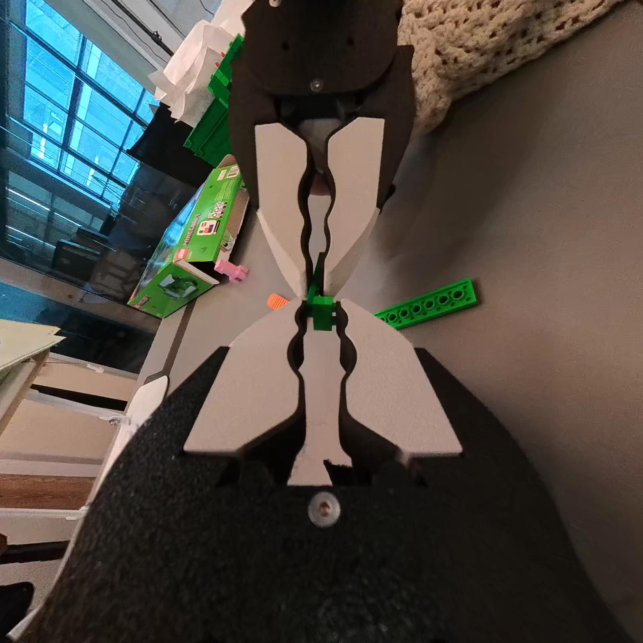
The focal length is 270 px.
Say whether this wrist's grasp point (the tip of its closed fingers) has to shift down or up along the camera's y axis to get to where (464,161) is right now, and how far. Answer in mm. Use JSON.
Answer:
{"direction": "up", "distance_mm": 105}

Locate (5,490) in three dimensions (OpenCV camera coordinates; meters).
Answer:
(-1.875, 1.002, 1.601)

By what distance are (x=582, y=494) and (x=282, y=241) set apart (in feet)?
0.515

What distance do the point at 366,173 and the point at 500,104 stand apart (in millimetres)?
145

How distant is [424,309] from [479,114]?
16.2 cm

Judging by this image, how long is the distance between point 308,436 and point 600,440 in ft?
0.483

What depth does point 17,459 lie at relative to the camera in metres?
2.530

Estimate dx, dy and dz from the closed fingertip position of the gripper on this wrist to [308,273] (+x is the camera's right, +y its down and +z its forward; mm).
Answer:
(-7, -17, 1)

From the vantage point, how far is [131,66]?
3.142m

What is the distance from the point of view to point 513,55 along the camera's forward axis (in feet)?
0.606

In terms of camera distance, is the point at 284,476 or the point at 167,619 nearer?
the point at 167,619

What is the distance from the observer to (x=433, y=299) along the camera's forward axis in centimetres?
15.9

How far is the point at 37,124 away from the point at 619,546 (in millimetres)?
6004

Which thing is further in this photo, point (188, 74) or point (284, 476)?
point (188, 74)

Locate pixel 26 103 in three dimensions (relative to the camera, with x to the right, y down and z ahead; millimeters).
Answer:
(-3829, -2830, 3499)

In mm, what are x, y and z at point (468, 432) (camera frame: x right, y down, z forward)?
(37, 28, 68)

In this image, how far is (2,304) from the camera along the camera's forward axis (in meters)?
2.909

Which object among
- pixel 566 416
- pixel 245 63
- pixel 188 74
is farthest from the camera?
pixel 188 74

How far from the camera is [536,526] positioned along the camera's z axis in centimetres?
5.1

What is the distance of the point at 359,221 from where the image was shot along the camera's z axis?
0.134 metres

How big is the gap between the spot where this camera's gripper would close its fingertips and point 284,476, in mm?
127

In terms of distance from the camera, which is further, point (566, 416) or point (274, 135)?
point (274, 135)

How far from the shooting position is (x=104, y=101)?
143.37 inches

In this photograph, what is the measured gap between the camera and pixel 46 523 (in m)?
2.423

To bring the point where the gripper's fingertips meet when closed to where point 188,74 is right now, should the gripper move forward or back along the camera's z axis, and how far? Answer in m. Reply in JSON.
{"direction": "forward", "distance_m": 0.308}

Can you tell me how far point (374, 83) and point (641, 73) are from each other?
13.7 cm

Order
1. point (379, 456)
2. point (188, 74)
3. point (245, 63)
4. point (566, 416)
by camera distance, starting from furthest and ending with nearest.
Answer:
point (188, 74) > point (245, 63) > point (566, 416) > point (379, 456)
